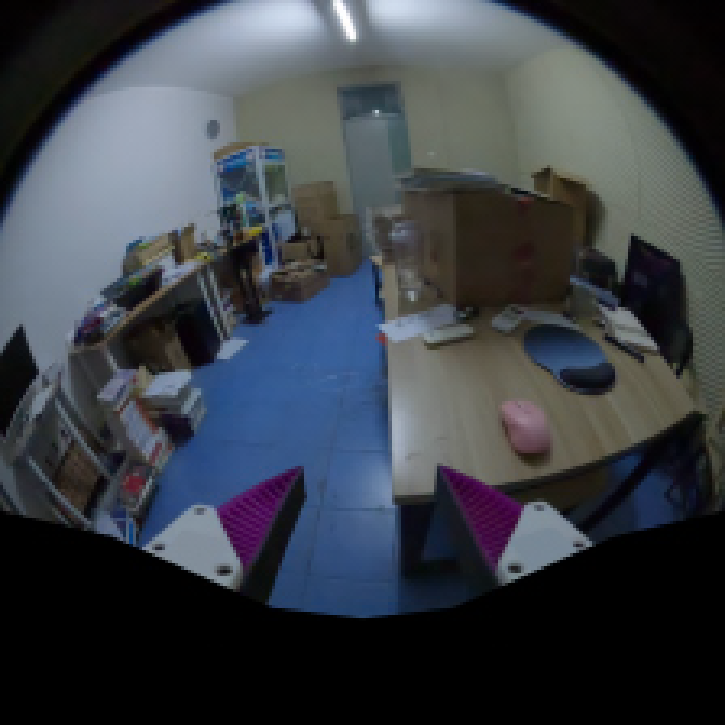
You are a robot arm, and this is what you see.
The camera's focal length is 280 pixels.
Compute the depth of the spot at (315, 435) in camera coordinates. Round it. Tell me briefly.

The estimated depth of the spot at (315, 435) from the camera is 54 in.

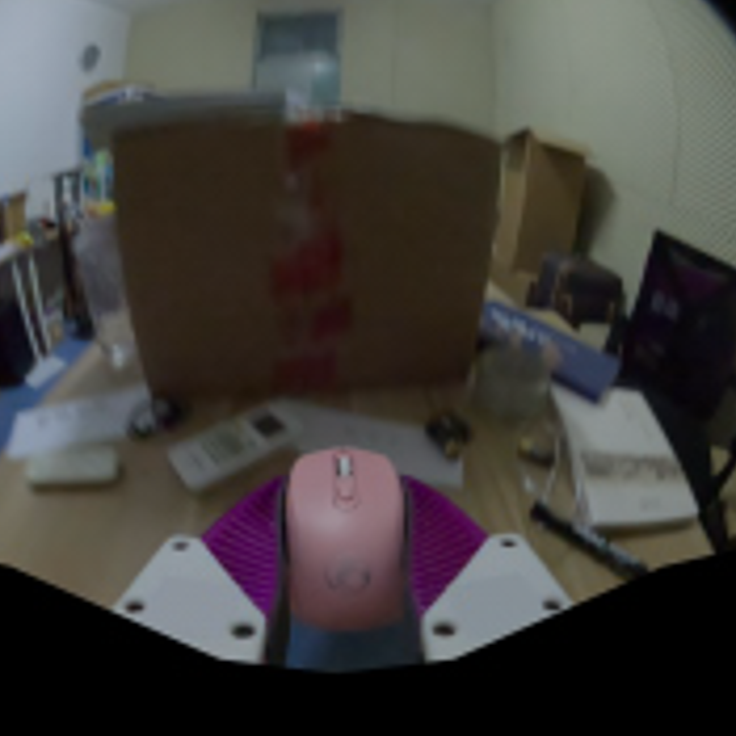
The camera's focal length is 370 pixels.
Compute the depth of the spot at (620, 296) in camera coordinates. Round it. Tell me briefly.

The estimated depth of the spot at (620, 296) from the camera is 60 in.

